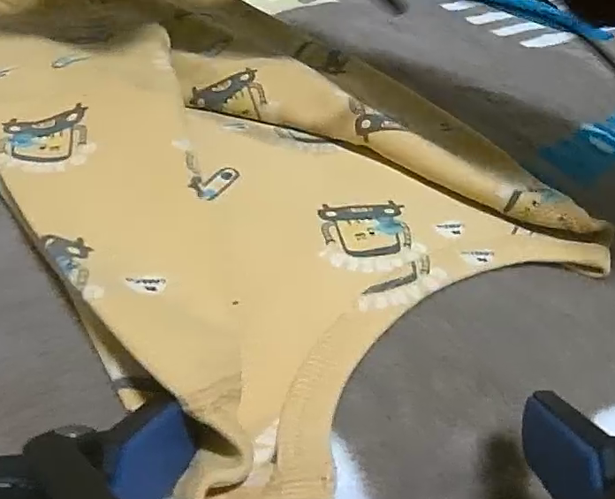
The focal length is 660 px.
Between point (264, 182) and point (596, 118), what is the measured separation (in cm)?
21.7

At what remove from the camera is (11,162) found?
19.6 cm

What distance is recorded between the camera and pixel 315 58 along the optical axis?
0.309 meters

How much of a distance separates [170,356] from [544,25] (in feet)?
1.418

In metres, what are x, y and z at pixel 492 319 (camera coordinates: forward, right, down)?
(0.200, 0.058, 0.022)

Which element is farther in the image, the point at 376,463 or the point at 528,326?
the point at 528,326

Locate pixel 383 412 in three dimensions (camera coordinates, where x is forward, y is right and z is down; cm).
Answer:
(16.4, 1.9, 4.2)

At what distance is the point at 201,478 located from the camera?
0.446 feet

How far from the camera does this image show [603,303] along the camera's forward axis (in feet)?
0.716

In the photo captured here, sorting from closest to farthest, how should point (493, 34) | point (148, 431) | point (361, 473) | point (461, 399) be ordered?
point (148, 431)
point (361, 473)
point (461, 399)
point (493, 34)

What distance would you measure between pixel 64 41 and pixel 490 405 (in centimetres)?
23.2

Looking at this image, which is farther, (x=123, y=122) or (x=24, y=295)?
(x=123, y=122)

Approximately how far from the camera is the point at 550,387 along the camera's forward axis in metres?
0.182

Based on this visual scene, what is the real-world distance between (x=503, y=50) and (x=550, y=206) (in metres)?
0.198

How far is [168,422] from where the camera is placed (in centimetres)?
12.6

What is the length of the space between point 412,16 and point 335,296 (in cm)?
29.5

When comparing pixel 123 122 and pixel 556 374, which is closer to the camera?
pixel 556 374

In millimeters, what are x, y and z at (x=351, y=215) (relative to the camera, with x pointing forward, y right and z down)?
(219, 14, -11)

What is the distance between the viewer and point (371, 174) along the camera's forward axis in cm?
24.2

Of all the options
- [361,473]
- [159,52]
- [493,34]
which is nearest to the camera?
[361,473]

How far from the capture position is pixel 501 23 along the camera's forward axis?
1.465ft

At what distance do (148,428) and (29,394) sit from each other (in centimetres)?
4.6

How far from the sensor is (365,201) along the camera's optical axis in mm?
227
